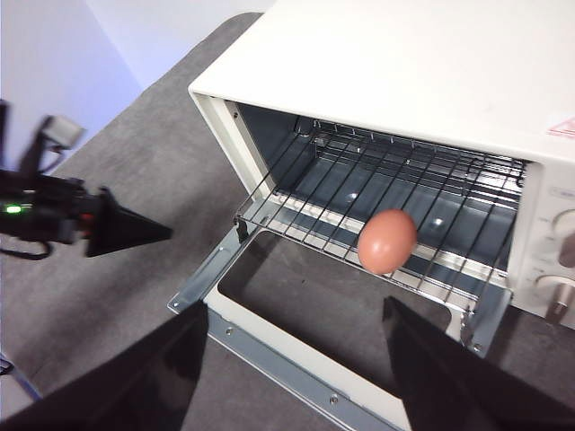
**Please say whether the egg lies to the right of the robot's hand.**
yes

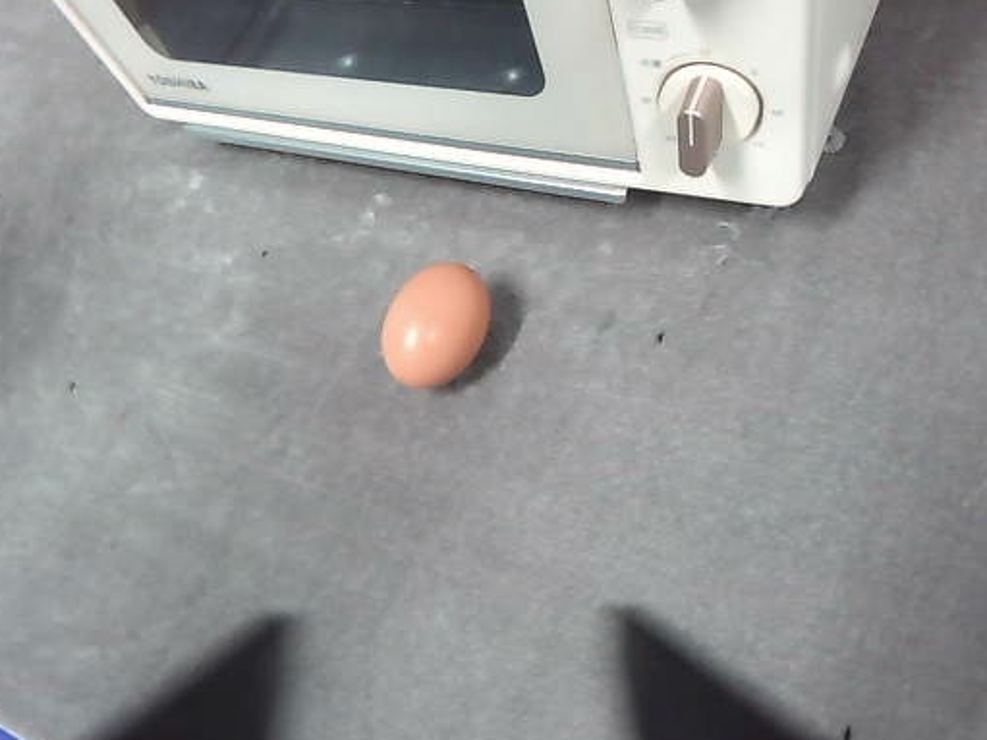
**Please say whether the toaster oven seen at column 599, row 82 lies to the right of the robot's hand.**
yes

